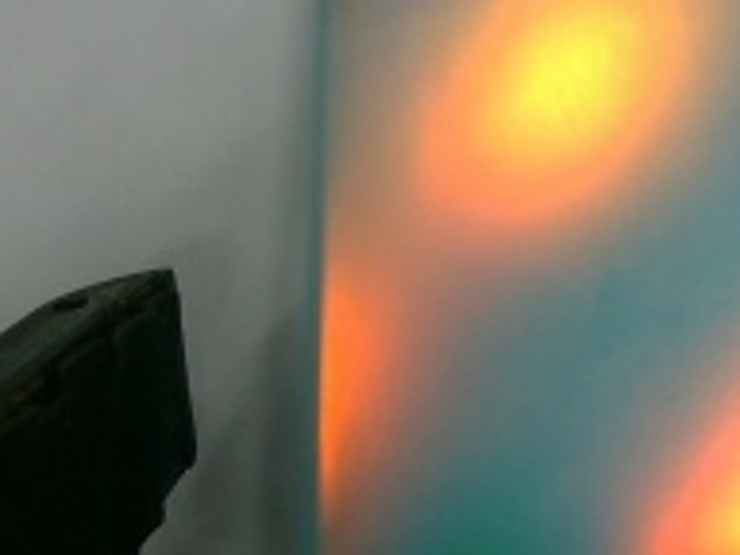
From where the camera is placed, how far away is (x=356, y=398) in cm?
9.0

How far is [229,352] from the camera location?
0.348ft

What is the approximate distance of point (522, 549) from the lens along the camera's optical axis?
8.2 centimetres

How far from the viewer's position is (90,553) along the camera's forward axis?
0.255 ft

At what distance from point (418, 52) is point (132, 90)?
0.128ft

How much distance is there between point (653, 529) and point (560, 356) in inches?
0.78

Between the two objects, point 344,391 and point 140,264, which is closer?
point 344,391

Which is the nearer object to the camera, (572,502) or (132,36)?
(572,502)

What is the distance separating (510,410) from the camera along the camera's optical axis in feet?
0.281

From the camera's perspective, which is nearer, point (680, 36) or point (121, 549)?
point (121, 549)

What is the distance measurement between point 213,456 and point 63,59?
6.3cm

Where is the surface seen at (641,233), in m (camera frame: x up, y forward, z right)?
(0.005, 0.095, 0.032)

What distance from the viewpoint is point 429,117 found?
0.359 ft

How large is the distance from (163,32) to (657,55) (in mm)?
68

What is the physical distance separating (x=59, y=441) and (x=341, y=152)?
5.2 centimetres

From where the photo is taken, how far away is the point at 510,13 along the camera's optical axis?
0.112 m

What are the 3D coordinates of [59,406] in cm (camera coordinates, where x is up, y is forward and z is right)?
(-1.1, 7.4, -2.5)

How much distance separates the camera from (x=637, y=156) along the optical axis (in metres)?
0.102

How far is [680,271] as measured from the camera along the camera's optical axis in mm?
86

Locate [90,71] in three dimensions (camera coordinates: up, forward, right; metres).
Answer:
(0.028, 0.122, -0.037)

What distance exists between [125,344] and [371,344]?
0.024 metres
